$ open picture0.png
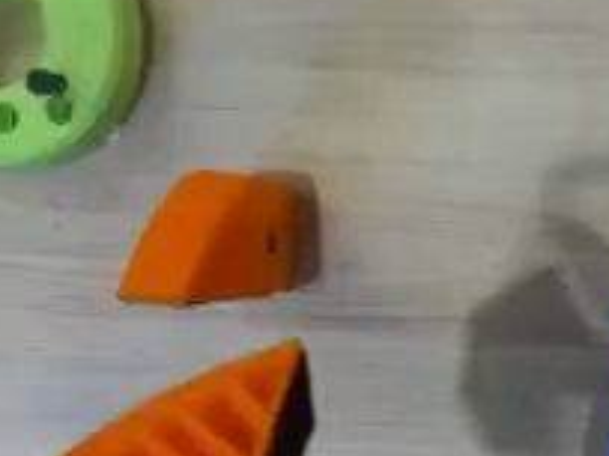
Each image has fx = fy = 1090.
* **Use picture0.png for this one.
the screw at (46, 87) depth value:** 15.4 inches
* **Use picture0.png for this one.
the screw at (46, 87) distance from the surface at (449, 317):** 5.9 inches
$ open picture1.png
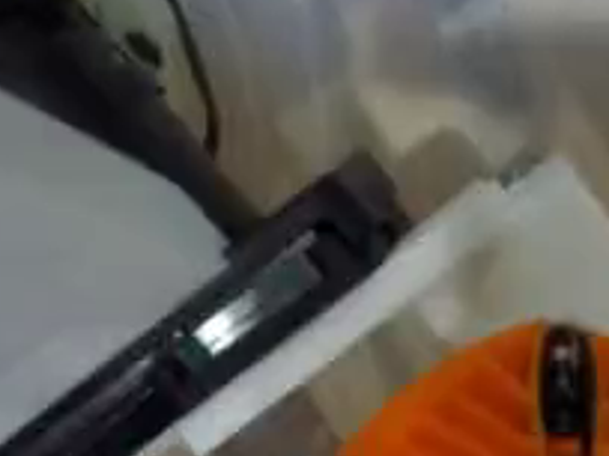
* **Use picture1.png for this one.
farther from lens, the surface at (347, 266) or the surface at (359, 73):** The surface at (359, 73)
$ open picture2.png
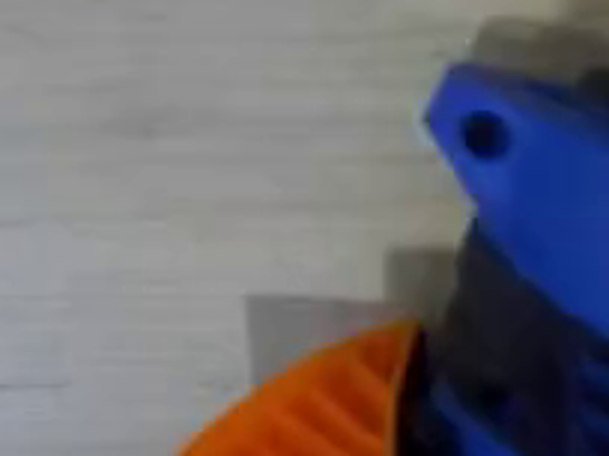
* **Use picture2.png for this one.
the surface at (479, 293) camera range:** 7.2 inches
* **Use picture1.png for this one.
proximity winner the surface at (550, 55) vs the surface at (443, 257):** The surface at (443, 257)
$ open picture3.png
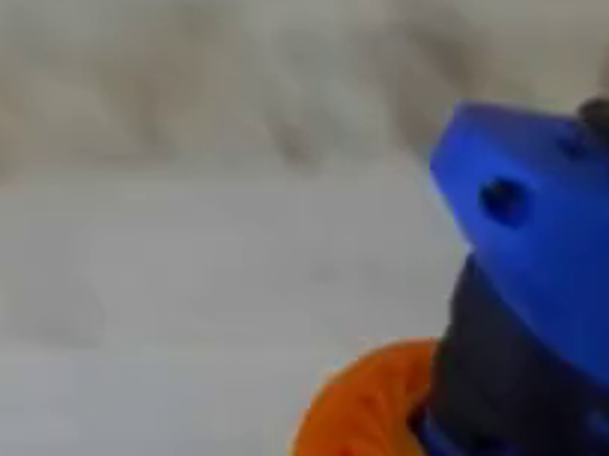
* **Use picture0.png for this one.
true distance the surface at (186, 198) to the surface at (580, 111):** 5.2 inches
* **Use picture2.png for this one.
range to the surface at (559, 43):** 6.9 inches
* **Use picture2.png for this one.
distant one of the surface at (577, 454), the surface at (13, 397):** The surface at (13, 397)
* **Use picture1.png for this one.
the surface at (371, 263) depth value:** 7.6 inches
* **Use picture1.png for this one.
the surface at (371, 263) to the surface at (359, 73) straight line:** 7.8 inches
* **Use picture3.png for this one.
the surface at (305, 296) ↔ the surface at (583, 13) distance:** 4.3 inches
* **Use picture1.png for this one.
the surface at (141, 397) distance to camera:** 8.1 inches
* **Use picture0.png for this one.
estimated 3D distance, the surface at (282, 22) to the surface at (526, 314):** 5.2 inches
